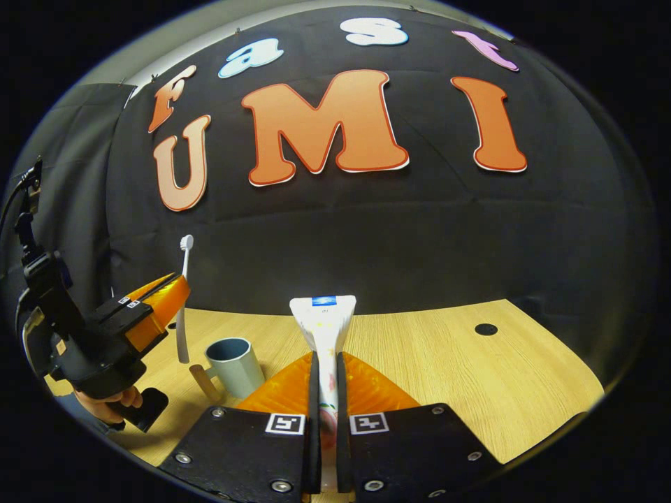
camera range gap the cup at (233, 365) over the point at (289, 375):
12.4 cm
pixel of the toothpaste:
(323, 327)
